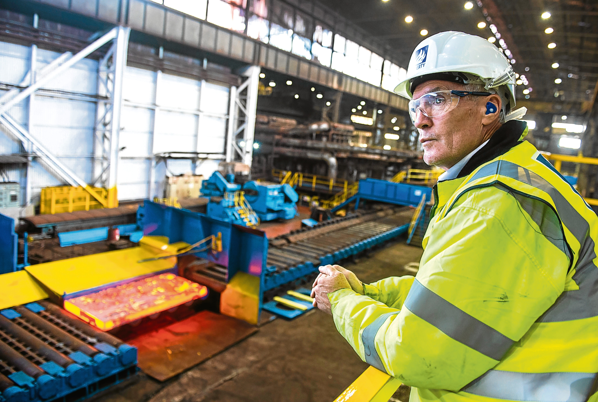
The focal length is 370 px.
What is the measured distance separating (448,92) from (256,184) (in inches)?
551

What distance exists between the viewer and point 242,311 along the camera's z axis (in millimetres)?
6414

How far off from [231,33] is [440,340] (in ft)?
54.5

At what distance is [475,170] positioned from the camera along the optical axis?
1.13 m

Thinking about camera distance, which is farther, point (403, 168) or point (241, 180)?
point (403, 168)

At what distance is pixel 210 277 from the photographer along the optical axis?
6.57 metres

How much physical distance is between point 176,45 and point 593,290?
1587 centimetres

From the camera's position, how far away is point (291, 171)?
24.6 metres

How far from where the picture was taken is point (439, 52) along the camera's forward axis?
4.73 ft

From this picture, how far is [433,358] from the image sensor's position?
965mm

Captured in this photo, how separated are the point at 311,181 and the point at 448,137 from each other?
21.5 meters

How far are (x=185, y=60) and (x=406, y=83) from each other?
15758mm

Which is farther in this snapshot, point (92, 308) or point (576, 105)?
point (576, 105)

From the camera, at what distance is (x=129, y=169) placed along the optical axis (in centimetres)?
1423

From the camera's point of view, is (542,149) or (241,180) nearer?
(241,180)

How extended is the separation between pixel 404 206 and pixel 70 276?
13141 millimetres

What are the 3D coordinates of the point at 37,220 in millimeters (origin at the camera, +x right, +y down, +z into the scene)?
(-7216, 531, 10164)

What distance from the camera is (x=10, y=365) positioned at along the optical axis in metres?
4.10

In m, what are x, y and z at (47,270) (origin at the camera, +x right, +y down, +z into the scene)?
(-3.88, 1.07, 5.70)

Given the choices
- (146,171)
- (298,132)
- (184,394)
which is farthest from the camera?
(298,132)

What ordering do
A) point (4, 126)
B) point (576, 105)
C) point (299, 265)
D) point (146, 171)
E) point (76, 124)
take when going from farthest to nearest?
point (576, 105)
point (146, 171)
point (76, 124)
point (4, 126)
point (299, 265)

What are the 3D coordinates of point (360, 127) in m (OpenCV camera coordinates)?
(5.14, -6.18, 30.98)

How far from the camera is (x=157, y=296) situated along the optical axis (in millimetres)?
5891
